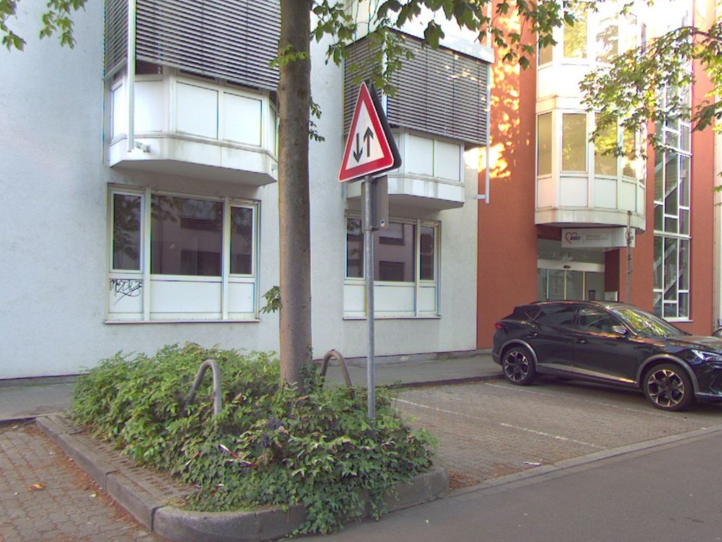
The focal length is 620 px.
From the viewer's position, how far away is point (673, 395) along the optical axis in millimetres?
9182

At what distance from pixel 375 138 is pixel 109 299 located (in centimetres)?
655

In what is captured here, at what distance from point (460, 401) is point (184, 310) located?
4889mm

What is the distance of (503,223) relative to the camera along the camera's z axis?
16177 mm

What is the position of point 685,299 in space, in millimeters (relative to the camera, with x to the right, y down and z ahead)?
(11587, 982, 22645)

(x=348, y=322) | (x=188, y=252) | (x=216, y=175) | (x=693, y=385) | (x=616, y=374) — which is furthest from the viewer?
(x=188, y=252)

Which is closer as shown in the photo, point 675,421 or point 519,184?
point 675,421

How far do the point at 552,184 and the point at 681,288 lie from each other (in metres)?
9.17

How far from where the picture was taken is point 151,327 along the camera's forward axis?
10.1 meters

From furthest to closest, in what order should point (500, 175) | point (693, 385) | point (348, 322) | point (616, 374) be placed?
point (500, 175)
point (348, 322)
point (616, 374)
point (693, 385)

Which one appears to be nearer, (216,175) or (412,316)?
(216,175)

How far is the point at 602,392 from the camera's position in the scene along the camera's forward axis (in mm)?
10177

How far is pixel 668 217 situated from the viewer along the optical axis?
24693mm

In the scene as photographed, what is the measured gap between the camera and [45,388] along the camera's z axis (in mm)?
8449

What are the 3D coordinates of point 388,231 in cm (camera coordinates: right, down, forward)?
(73, -104, 1690)

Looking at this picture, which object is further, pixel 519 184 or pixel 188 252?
pixel 519 184

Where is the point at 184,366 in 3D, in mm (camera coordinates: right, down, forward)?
(-1629, 845, 5635)

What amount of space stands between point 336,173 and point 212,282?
612 centimetres

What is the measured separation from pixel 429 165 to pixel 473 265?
3791 mm

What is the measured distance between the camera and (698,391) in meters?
9.05

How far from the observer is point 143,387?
5.39 metres

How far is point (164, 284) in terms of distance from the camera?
10.3m

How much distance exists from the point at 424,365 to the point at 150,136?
255 inches
